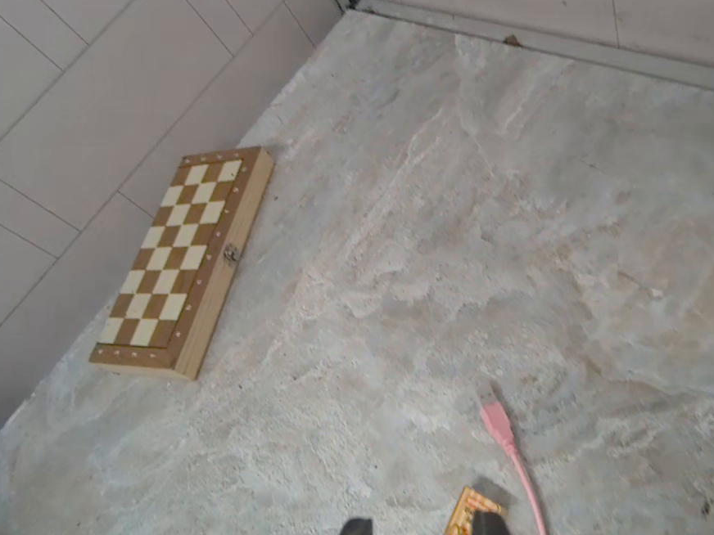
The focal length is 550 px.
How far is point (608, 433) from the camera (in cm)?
35.3
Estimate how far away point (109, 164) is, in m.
0.65
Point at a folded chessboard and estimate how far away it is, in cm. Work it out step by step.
Location: (181, 265)
Edges: (142, 369), (223, 151)
Size in pixels = sqrt((223 - 142)**2 + (369 - 151)**2) = 233 px
True size ~ 23.5 cm
Depth = focal length * true size / size in pixels = 550 * 23.5 / 233 = 55.5 cm
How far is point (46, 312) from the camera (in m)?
0.66
